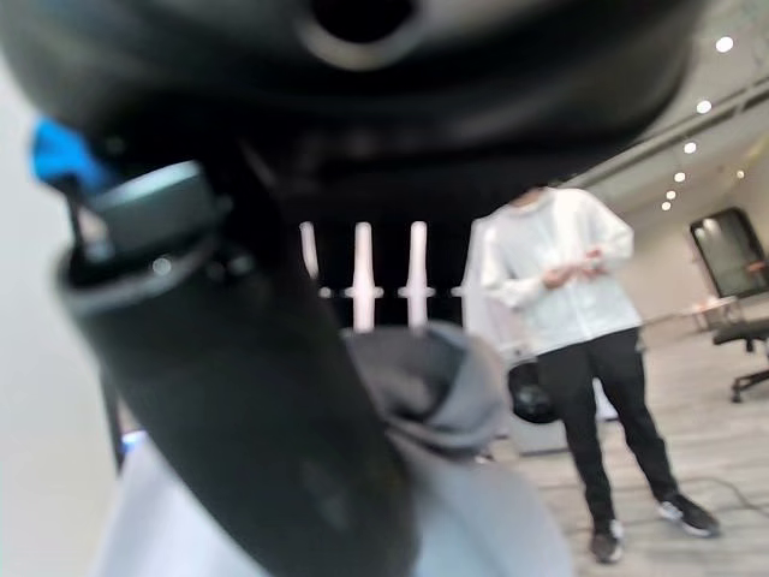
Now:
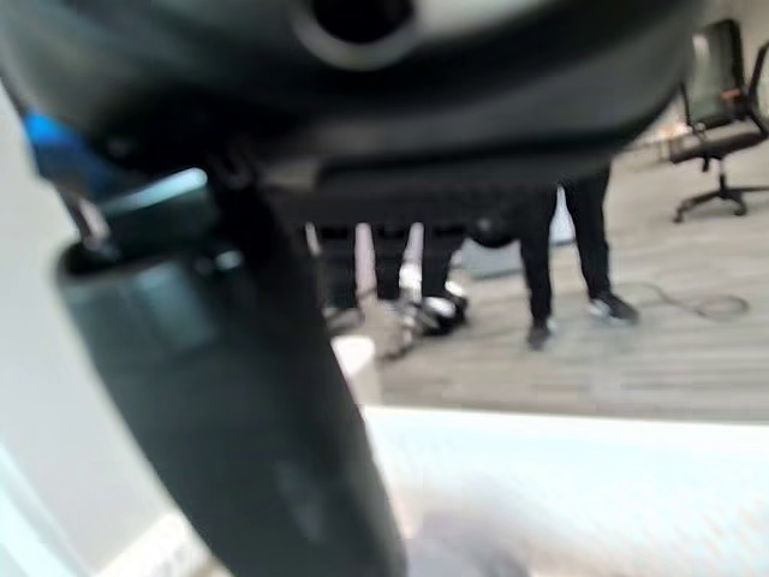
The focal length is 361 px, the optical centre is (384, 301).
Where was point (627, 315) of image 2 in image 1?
[705, 524]
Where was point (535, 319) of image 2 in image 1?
[595, 518]
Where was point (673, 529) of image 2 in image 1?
out of view
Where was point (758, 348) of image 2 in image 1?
out of view
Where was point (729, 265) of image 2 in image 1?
out of view
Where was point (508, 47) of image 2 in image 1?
on the gripper
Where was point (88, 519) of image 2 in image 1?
out of view
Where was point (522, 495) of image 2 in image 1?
out of view
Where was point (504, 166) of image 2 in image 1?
on the gripper
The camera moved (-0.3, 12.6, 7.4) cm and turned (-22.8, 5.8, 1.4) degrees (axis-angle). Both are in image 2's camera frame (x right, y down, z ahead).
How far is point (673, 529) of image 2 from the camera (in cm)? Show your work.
Match in image 1: out of view, so can't triangulate
Depth by eye: about 19.0 cm
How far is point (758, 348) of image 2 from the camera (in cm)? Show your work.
Match in image 1: out of view, so can't triangulate
Depth by eye: about 100.4 cm
